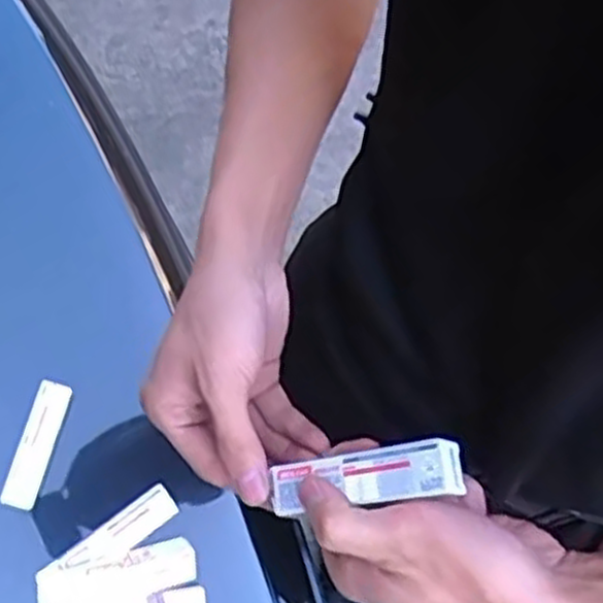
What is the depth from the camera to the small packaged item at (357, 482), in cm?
40.2
